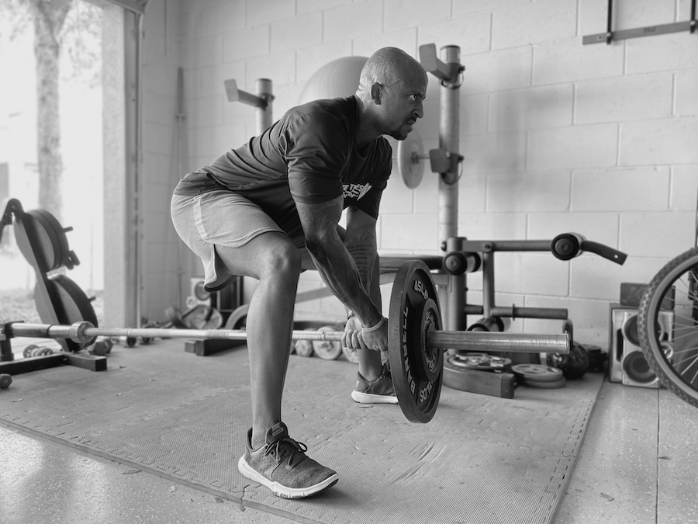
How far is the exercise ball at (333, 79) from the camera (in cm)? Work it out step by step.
Edge pixels: (299, 103), (367, 58)
True size ≈ 45.9 cm
Apparent size = √((367 − 299)² + (103 − 58)²) = 82 px
Focal length ≈ 530 px
Distance = focal length × true size ÷ apparent size = 530 × 45.9 ÷ 82 = 296.7 cm
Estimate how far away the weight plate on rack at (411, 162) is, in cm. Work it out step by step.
Edge pixels: (413, 129), (413, 189)
True size ≈ 34.0 cm
Apparent size = 189 − 129 = 60 px
Distance = focal length × true size ÷ apparent size = 530 × 34.0 ÷ 60 = 300.3 cm
